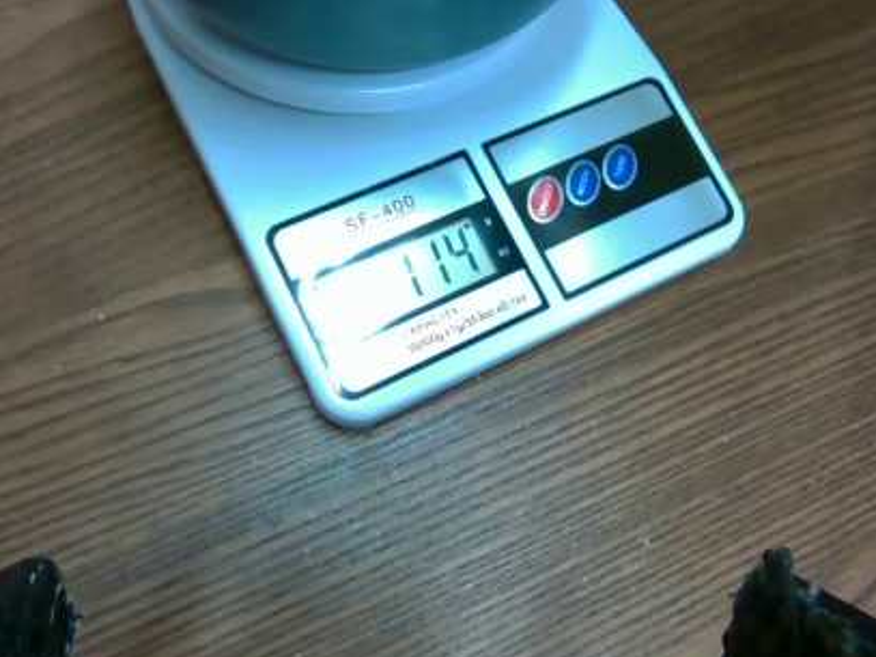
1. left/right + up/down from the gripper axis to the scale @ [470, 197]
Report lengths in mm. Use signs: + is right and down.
(18, -21)
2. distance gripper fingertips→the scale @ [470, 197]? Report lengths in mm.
145
